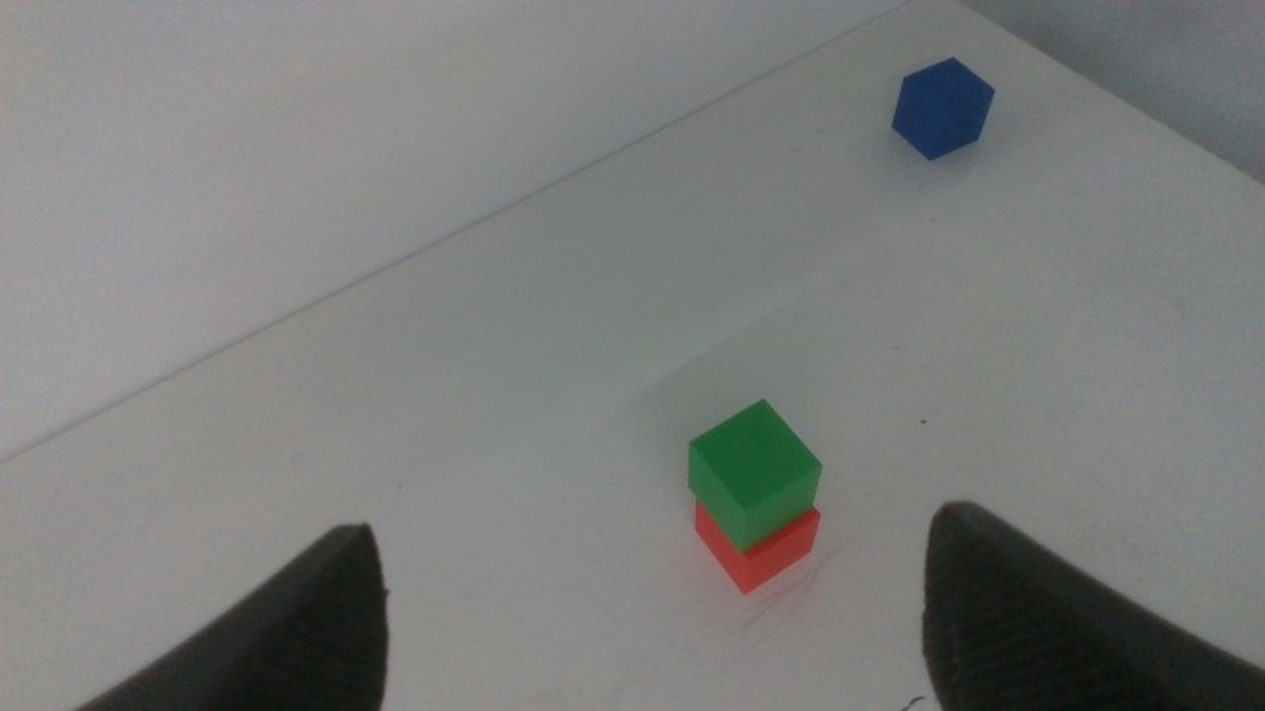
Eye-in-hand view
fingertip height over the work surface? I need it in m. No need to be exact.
0.40
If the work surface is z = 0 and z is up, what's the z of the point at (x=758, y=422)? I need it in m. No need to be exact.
0.12
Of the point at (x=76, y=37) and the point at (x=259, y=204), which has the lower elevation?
point at (x=259, y=204)
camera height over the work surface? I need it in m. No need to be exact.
0.51
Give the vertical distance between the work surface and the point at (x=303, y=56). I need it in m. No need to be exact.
0.20
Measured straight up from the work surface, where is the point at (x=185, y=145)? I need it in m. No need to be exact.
0.18
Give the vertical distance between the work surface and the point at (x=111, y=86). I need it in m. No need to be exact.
0.23
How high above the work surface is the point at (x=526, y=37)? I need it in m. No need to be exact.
0.15
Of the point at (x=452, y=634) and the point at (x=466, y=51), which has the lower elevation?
point at (x=452, y=634)
